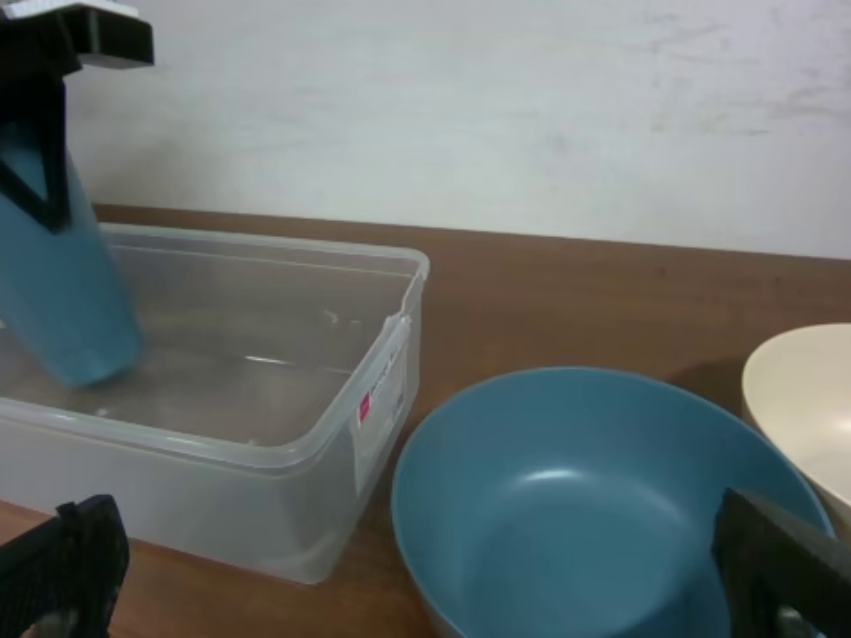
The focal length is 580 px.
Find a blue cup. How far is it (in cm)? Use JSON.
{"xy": [42, 273], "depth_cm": 34.2}
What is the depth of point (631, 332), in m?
0.454
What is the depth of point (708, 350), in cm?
42.9
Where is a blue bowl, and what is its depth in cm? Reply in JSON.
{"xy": [567, 470], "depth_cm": 31.2}
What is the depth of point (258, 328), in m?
0.425
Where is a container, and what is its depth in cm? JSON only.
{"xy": [221, 461], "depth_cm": 22.6}
